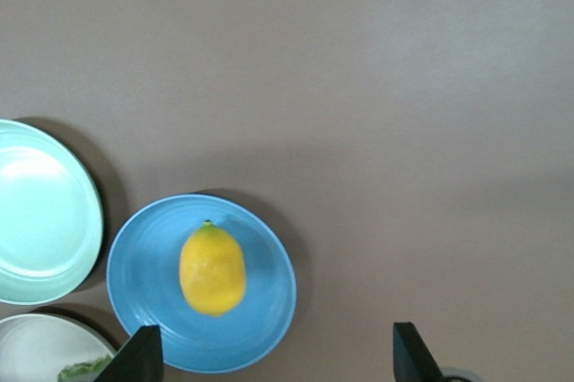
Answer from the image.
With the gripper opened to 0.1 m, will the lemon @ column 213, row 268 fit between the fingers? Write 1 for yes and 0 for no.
1

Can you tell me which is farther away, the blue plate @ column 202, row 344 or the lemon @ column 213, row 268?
the blue plate

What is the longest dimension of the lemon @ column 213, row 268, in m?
0.085 m

